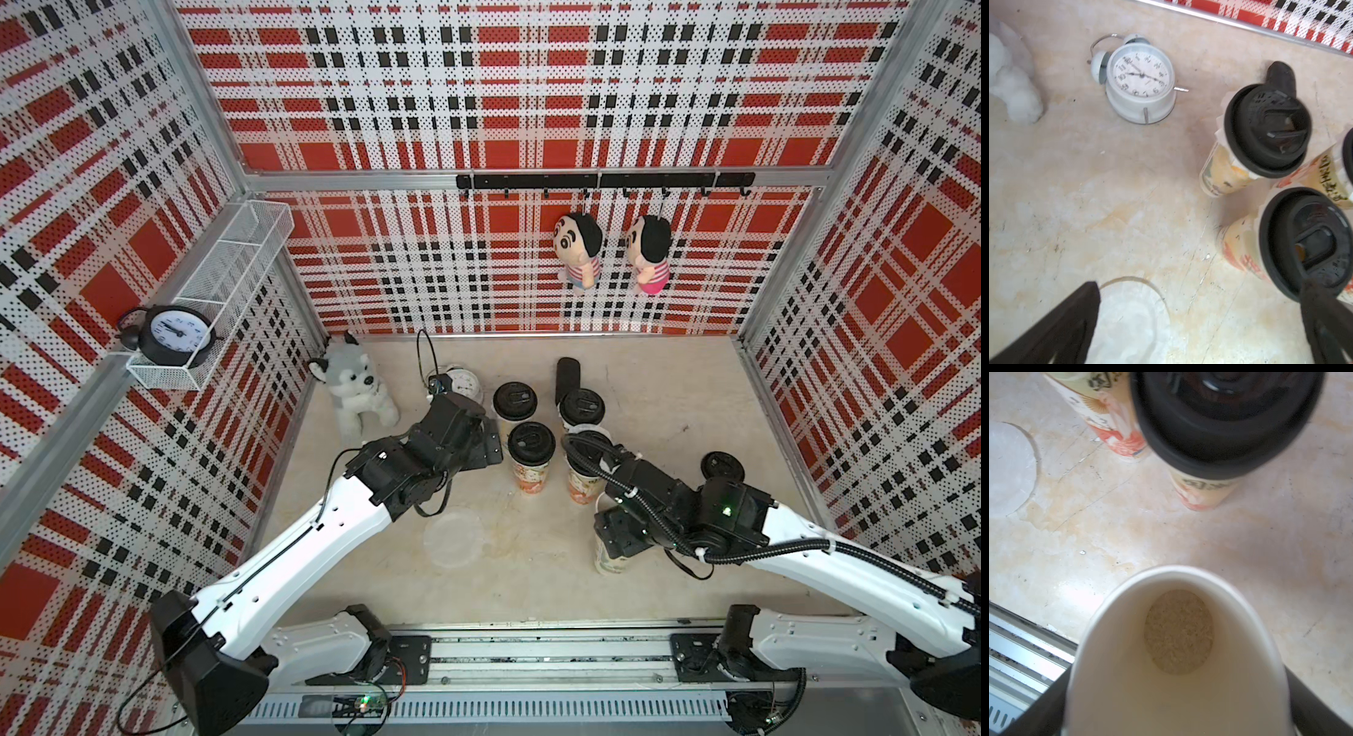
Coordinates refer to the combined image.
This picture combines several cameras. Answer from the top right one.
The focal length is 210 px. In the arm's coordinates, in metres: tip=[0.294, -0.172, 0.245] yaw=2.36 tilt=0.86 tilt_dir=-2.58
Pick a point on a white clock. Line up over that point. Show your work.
White clock: at (1140, 80)
Going straight down, the gripper lands at: (1157, 269)
Offset right in the picture ~ -0.047 m
Offset up in the picture ~ 0.260 m
Picture right, in the arm's axes = (cos(yaw), sin(yaw)) = (cos(2.36), sin(2.36)) = (-0.710, 0.704)
Picture up, in the arm's axes = (-sin(yaw), cos(yaw)) = (-0.704, -0.710)
Move = offset right * picture right + offset up * picture up = -0.047 * (-0.710, 0.704) + 0.260 * (-0.704, -0.710) = (-0.150, -0.218) m
Goal = tip + move = (0.294, -0.172) + (-0.150, -0.218) = (0.144, -0.390) m
Distance to move = sqrt((-0.150)**2 + (-0.218)**2) = 0.265 m
Lined up before moving (within 0.02 m)? 0.265 >= 0.02, so no
